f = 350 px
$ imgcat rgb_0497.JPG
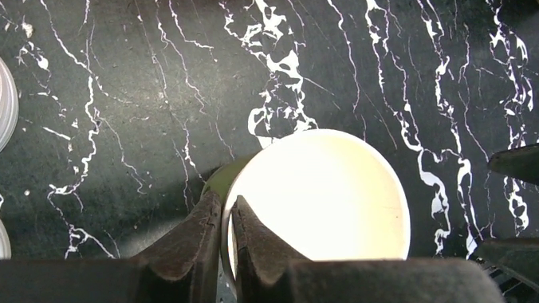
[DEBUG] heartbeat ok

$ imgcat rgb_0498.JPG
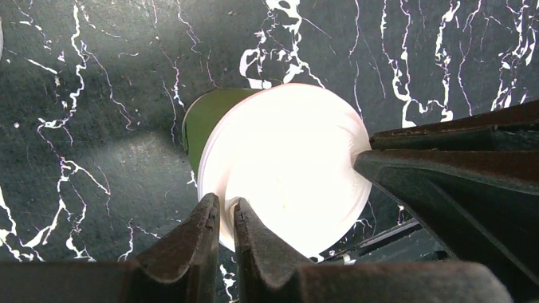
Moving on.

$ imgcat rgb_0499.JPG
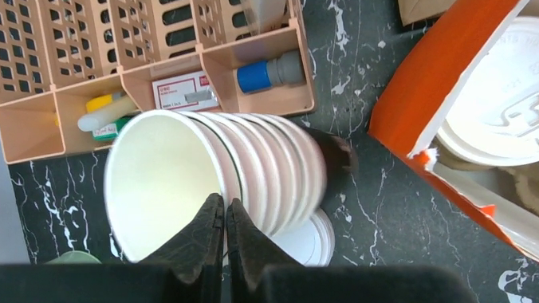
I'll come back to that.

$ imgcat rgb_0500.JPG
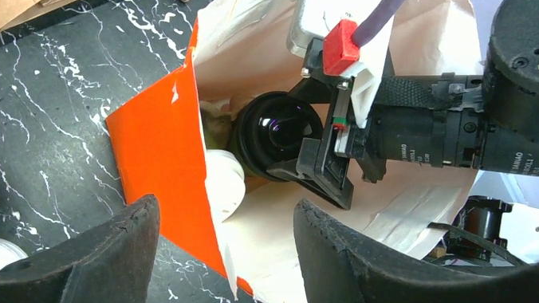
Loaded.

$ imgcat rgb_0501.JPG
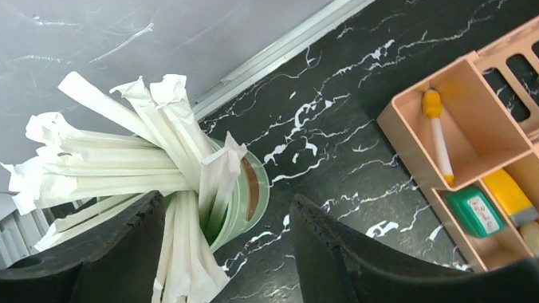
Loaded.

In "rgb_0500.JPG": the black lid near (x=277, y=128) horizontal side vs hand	right
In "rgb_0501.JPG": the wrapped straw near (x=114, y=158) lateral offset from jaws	6.9 cm to the left
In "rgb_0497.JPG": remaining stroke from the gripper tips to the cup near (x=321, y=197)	1.2 cm
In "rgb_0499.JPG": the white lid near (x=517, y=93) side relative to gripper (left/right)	right
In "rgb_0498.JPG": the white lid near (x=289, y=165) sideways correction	2.8 cm to the right
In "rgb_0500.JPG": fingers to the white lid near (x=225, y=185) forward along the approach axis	9.9 cm
